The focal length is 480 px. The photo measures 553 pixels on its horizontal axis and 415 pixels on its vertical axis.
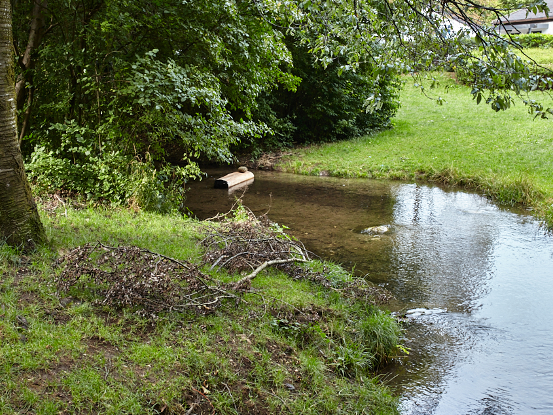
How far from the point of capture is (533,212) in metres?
11.0

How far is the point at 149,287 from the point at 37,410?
1.60 m

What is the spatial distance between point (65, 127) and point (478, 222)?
8625mm

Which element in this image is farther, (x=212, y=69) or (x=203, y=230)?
(x=212, y=69)

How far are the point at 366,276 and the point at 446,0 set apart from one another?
420 centimetres

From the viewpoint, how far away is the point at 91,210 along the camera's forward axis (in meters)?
7.94

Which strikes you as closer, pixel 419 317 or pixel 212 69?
pixel 419 317

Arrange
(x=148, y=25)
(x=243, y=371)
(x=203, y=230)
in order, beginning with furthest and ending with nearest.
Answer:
1. (x=148, y=25)
2. (x=203, y=230)
3. (x=243, y=371)

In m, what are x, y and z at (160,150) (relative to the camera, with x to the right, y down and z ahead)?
(-2.30, -1.12, 9.53)

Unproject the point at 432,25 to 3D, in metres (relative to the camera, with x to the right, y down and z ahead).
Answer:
(1.44, -1.69, 4.48)

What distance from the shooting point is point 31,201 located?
508 cm

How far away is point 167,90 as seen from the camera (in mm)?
8485

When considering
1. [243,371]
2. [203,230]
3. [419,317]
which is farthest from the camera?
[203,230]

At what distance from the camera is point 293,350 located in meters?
4.67

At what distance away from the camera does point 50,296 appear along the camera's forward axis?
14.2ft

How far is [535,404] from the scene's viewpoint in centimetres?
448

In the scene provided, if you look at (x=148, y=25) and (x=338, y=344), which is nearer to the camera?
(x=338, y=344)

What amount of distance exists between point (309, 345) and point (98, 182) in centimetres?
609

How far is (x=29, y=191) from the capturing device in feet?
16.6

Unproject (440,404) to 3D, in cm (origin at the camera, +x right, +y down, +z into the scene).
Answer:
(153, 183, 448)

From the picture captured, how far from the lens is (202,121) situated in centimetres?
928

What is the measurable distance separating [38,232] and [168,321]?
2.01m

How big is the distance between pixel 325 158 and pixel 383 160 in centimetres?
221
